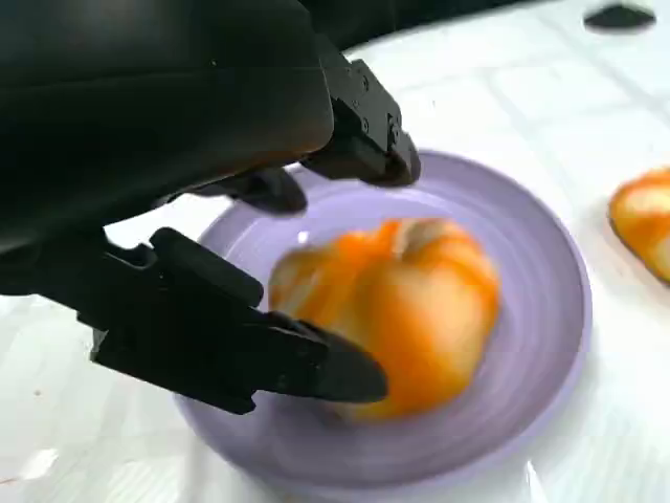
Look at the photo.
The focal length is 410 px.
| the spot at 595,204 depth estimate | 9.3 inches |
| distance from camera to the spot at 628,20 | 14.8 inches |
| the spot at 595,204 → the spot at 549,218 length | 2.3 inches |
| measured depth of the spot at 36,467 | 7.5 inches |
| nearer of the spot at 549,218 and the spot at 654,43 | the spot at 549,218 |
| the spot at 36,467 / the spot at 639,435 distance | 10.2 inches |
